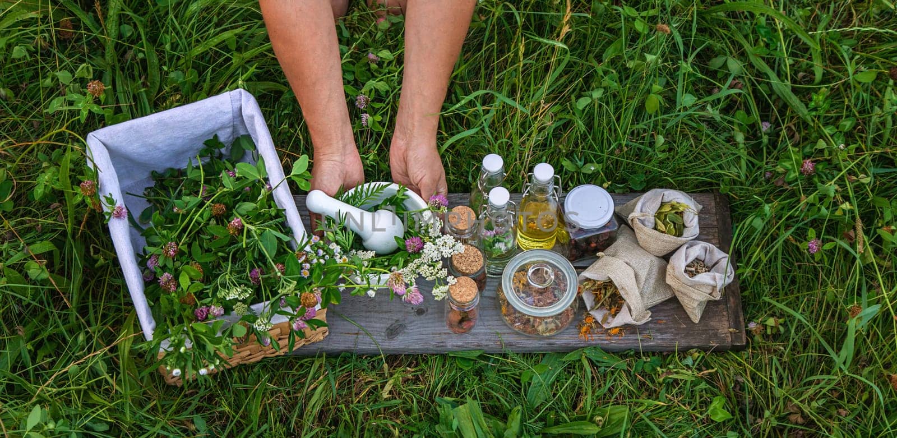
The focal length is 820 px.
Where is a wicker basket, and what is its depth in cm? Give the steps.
Location: (258, 348)
Opposite edges: (166, 379), (326, 327)
Span in pixels = sqrt((326 - 166)**2 + (379 - 327)**2) = 168 px
Real span ~ 22.4 cm
Depth = focal length * real span / span in pixels = 820 * 22.4 / 168 = 109.3 cm
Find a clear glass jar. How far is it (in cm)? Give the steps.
Location: (498, 231)
Opposite edges: (496, 276), (500, 187)
Span in pixels = sqrt((500 - 496)**2 + (276 - 187)**2) = 89 px
Real span ~ 12.0 cm
Depth = focal length * real span / span in pixels = 820 * 12.0 / 89 = 110.6 cm
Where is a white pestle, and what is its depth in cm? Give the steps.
Location: (361, 222)
Opposite edges: (307, 196), (400, 237)
Span in pixels = sqrt((400 - 307)**2 + (237 - 196)**2) = 102 px
Real span ~ 12.7 cm
Depth = focal length * real span / span in pixels = 820 * 12.7 / 102 = 102.1 cm
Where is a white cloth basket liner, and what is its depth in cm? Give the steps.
Location: (175, 150)
Opposite edges: (109, 225), (258, 103)
Span in pixels = sqrt((258 - 109)**2 + (225 - 103)**2) = 193 px
Real span ~ 24.8 cm
Depth = focal length * real span / span in pixels = 820 * 24.8 / 193 = 105.4 cm
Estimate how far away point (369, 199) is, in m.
1.064
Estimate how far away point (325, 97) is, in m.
1.134
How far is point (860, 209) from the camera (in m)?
1.228
